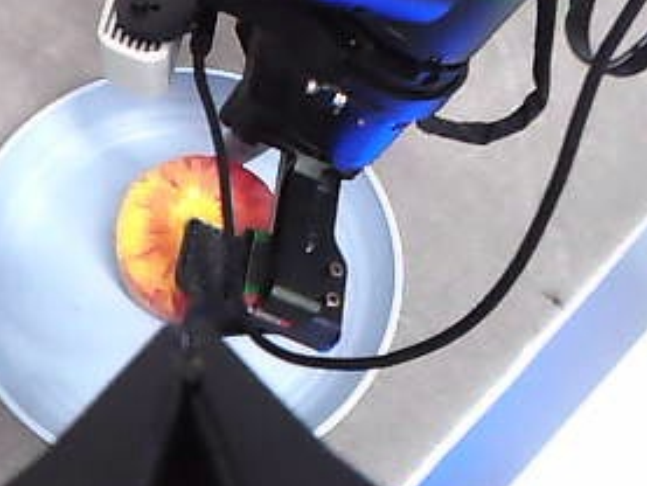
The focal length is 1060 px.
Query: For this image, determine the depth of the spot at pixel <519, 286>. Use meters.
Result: 0.515 meters.
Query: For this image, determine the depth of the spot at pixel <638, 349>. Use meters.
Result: 0.518 meters.
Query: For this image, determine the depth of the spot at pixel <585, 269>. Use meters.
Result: 0.523 meters.
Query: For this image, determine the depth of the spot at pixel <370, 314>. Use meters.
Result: 0.491 meters.
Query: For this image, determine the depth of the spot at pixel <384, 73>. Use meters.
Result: 0.340 meters.
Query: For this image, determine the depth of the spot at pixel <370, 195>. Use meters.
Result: 0.506 meters.
